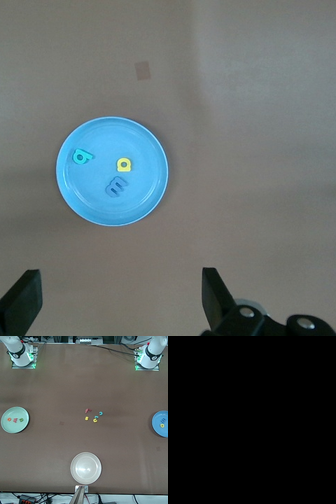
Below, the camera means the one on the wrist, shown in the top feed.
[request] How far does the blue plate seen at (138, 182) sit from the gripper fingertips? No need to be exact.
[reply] About 34 centimetres
